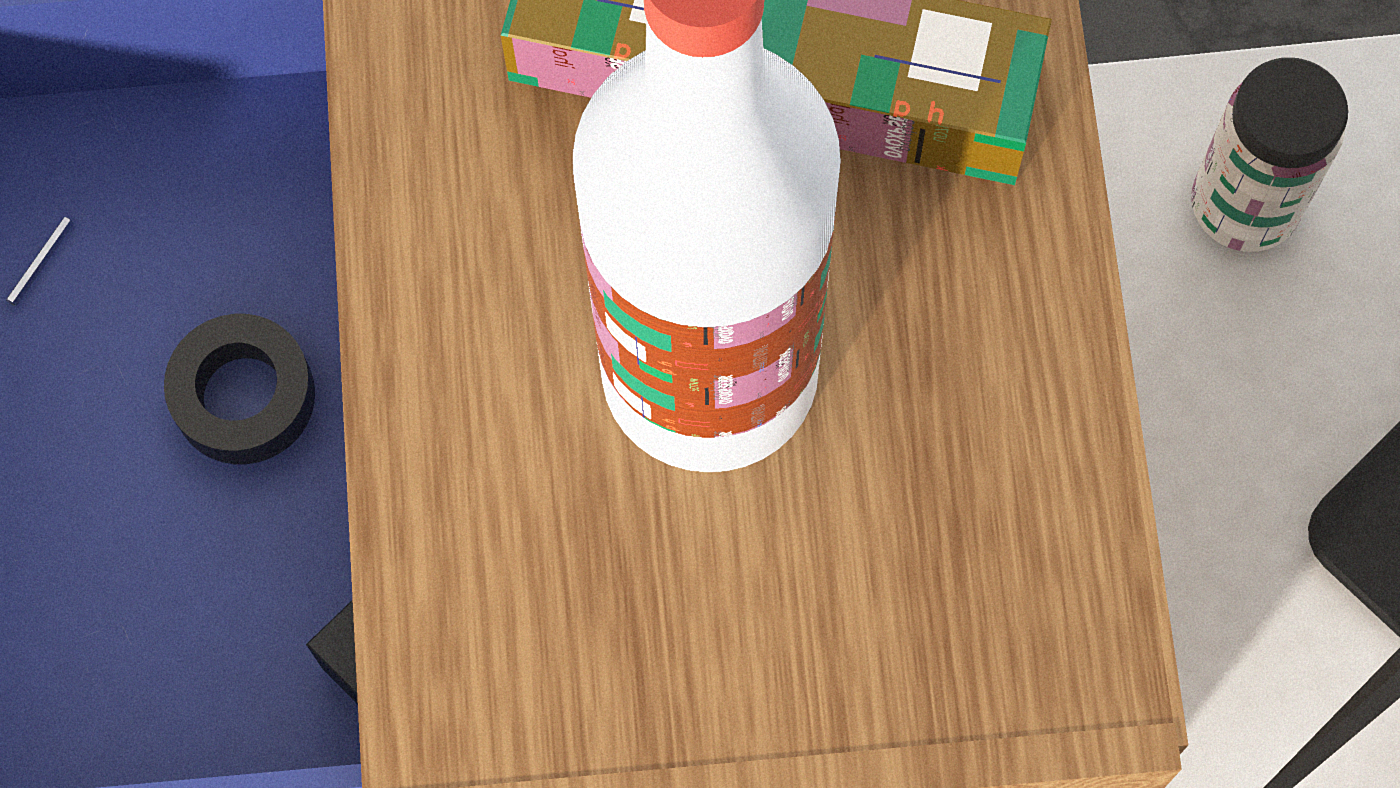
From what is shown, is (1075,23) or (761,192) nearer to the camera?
(761,192)

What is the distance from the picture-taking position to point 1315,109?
135.6 cm

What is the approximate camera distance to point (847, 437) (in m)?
0.925

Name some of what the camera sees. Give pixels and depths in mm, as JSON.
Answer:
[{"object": "box", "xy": [854, 55], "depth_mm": 927}, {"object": "jar", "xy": [1269, 154], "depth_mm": 1352}]

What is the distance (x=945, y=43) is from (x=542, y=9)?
0.141m

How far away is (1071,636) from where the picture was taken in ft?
2.960

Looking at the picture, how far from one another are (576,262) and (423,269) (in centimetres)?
5.4

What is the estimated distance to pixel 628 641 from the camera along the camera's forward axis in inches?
35.56

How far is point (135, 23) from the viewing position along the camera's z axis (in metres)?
1.043

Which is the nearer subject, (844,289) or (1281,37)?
(844,289)

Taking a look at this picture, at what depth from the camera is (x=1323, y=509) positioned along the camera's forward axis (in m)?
1.415

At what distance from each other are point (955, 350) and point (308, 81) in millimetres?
319

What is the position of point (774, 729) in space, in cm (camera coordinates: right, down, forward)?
(2.5, 11.2, 89.3)

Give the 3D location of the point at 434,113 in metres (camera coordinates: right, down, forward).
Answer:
(-0.096, -0.102, 0.964)

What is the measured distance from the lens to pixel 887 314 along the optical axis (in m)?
0.939

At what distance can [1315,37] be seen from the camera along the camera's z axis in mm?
2483

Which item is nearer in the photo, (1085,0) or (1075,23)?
(1075,23)

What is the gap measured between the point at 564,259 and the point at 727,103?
26.7cm
